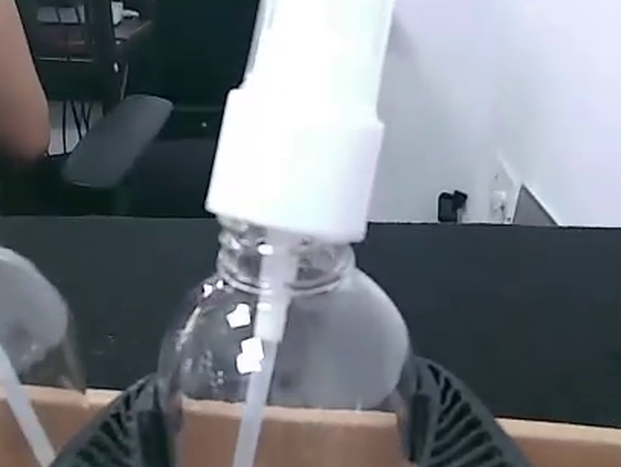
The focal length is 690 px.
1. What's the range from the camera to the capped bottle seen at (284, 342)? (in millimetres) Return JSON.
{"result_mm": 105}
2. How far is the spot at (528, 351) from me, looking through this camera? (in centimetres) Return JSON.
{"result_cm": 23.9}
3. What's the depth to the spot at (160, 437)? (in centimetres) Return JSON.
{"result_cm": 11.3}
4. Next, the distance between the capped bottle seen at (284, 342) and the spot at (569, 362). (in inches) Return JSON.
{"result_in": 6.4}
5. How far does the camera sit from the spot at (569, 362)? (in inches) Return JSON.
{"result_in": 9.2}
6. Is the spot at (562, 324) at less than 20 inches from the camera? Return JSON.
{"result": true}
